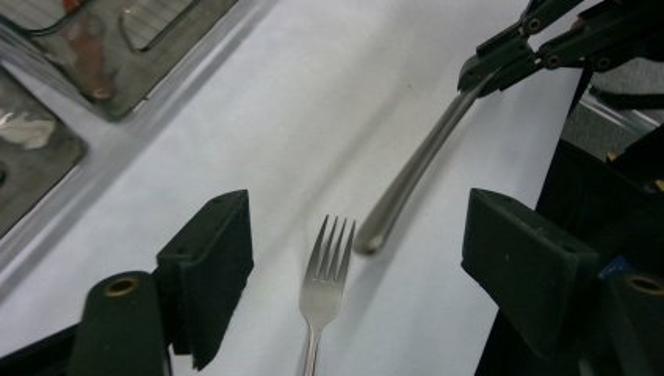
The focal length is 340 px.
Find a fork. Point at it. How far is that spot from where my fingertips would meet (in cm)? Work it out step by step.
Where the fingertips would meet: pixel (360, 211), depth ≈ 11.4 cm
Fork: pixel (326, 274), depth ≈ 20.2 cm
Ahead = object depth − fingertip depth = 20.2 − 11.4 = 8.8 cm
Right of the fingertips ≈ -1.3 cm
Down from the fingertips ≈ 4.4 cm
Distance = √(ahead² + right² + down²) = √(8.8² + (-1.3)² + 4.4²) = 9.9 cm
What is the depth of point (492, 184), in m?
0.24
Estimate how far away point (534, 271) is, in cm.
7.3
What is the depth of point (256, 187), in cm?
21.2
